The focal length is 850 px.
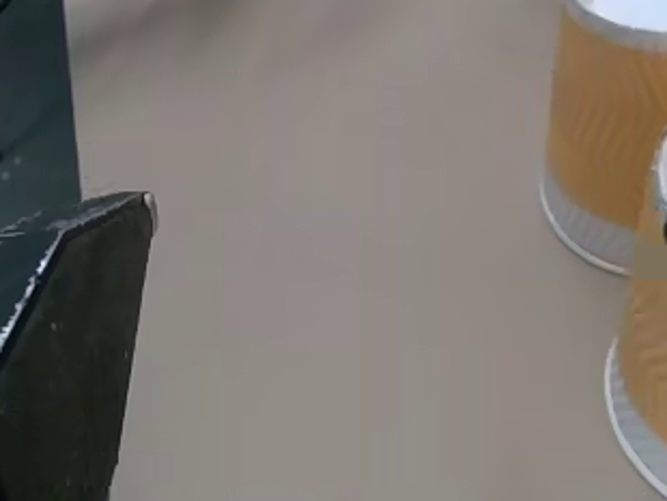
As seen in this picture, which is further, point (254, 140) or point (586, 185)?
point (254, 140)

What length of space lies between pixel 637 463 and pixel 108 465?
0.17 meters

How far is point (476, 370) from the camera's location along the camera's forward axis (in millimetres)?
247

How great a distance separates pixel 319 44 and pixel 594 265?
6.53 inches

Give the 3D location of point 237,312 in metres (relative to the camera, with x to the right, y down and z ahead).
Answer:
(-0.031, 0.020, 0.278)

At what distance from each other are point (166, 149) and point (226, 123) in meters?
0.03

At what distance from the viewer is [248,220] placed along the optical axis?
30.5 cm

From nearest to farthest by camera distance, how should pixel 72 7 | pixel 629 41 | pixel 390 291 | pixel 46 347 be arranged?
pixel 46 347 < pixel 629 41 < pixel 390 291 < pixel 72 7

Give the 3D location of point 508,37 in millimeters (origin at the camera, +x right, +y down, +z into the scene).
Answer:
(72, -87, 340)

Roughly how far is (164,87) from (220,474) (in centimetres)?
18.9

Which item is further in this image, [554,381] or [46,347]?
[554,381]

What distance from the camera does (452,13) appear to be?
1.175 feet

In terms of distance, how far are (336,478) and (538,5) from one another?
21.8 centimetres

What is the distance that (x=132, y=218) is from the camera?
9.7 cm

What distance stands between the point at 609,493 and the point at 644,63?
10.9 cm

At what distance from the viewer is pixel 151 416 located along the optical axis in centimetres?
26.0

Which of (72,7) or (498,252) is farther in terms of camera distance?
(72,7)

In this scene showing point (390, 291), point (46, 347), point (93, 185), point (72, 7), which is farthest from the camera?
point (72, 7)

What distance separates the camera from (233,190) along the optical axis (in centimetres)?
31.7

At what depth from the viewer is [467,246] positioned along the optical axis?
276mm

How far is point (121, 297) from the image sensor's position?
0.09m

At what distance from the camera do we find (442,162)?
0.995ft

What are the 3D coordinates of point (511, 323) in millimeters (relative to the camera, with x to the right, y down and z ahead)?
(53, 21, 254)
